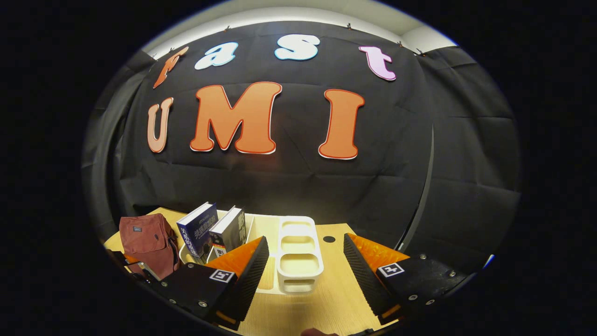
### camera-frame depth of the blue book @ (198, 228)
27.5 centimeters.

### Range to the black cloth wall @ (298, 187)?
60.6 centimeters.

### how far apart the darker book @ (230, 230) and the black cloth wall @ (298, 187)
36.6 centimeters.

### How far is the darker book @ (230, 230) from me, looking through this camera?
27.7 centimeters.

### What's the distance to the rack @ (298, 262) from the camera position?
27.4 centimeters.

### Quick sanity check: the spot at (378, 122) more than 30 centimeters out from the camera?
Yes.

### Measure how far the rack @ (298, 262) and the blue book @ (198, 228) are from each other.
24.5 centimeters.

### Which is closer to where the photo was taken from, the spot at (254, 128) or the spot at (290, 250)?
The spot at (290, 250).

